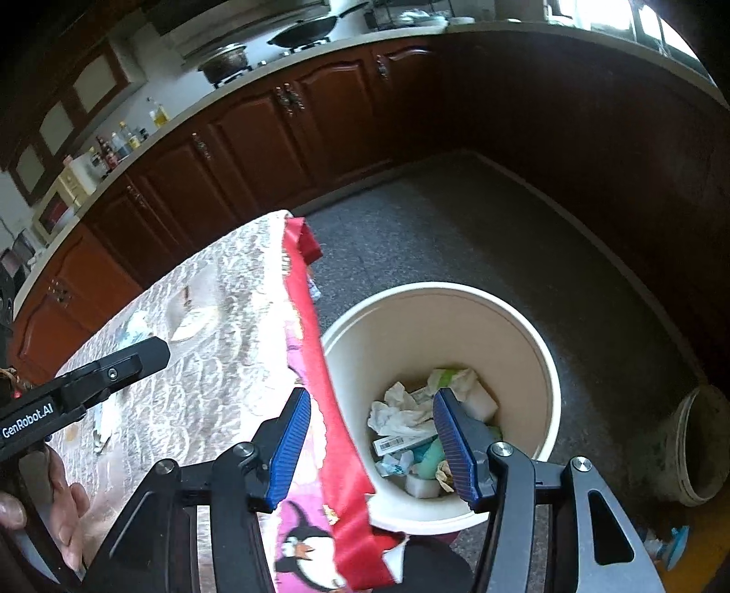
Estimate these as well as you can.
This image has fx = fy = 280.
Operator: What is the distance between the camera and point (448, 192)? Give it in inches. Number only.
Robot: 47.4
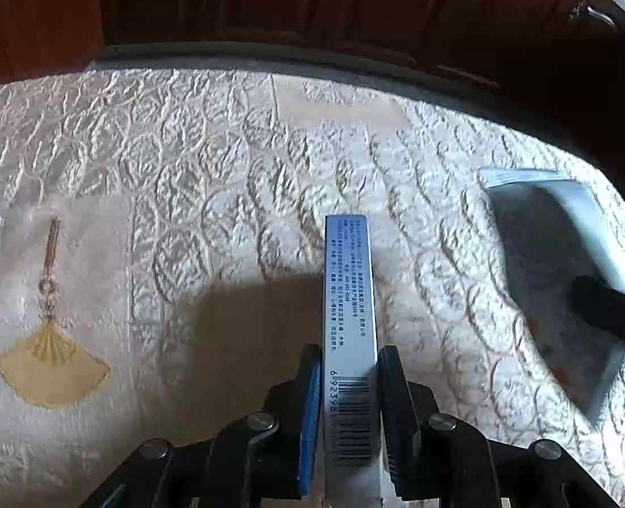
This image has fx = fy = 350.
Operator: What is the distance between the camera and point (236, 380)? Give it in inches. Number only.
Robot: 6.0
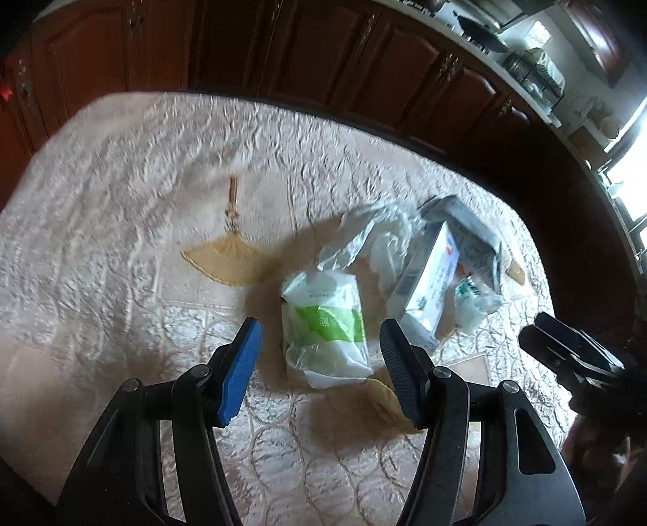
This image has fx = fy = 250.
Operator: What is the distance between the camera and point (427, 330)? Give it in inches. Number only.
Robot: 6.8
